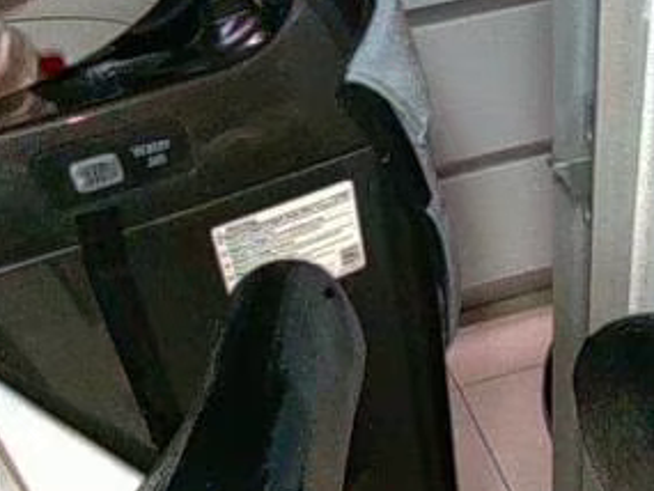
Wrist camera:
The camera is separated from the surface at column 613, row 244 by 0.369 metres.
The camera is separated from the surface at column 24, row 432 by 0.390 metres.
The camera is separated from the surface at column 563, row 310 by 0.427 metres.
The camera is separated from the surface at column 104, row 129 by 0.370 metres.
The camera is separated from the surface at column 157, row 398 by 0.423 metres.
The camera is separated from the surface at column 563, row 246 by 0.408 metres.
